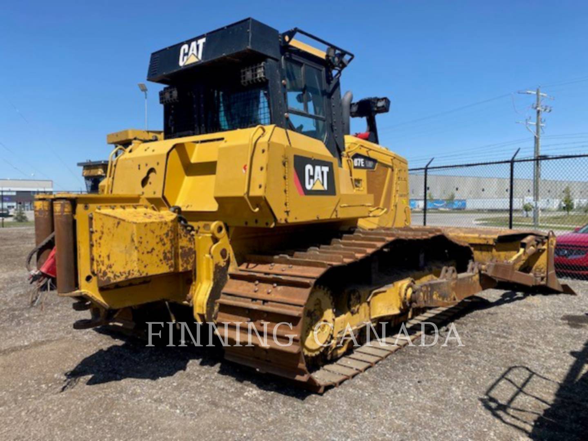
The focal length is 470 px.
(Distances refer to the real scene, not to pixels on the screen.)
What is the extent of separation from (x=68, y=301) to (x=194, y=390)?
451 centimetres

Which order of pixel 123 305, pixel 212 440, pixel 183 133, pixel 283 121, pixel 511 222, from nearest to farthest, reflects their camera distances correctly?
pixel 212 440
pixel 123 305
pixel 283 121
pixel 183 133
pixel 511 222

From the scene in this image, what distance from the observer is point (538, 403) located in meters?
3.74

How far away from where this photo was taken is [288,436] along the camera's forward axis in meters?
3.23

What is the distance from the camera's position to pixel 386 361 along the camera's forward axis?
4.64m

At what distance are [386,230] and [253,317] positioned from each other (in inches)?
80.2

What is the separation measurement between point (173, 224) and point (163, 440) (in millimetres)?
1590

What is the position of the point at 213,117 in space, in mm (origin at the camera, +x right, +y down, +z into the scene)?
(-868, -1109, 5055)

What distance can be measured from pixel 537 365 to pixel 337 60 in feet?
12.4

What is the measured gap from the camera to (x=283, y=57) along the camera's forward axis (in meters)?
4.68

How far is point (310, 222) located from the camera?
173 inches

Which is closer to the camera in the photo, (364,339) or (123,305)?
(123,305)

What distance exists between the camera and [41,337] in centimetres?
564

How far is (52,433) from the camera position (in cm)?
331

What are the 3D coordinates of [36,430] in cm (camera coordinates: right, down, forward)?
(-184, 150, 336)

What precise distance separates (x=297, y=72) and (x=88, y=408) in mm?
3645

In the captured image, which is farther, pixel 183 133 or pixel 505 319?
pixel 505 319

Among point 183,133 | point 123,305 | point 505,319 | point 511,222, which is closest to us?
point 123,305

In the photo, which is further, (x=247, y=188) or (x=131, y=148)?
(x=131, y=148)

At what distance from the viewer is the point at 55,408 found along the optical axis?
3689 mm

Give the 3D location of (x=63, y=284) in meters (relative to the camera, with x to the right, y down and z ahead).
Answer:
(-1.76, 0.49, 3.58)

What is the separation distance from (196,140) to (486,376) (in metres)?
3.57

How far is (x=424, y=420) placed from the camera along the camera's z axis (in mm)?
3443
